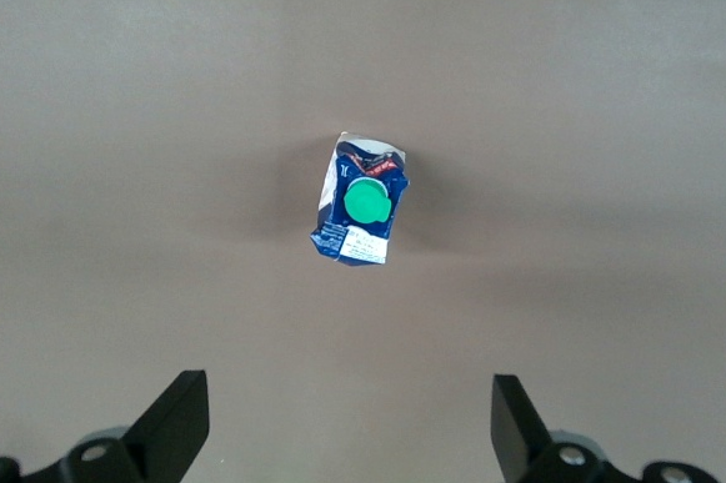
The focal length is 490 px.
jaw tips to the green cap forward along the gripper's axis: 204 mm
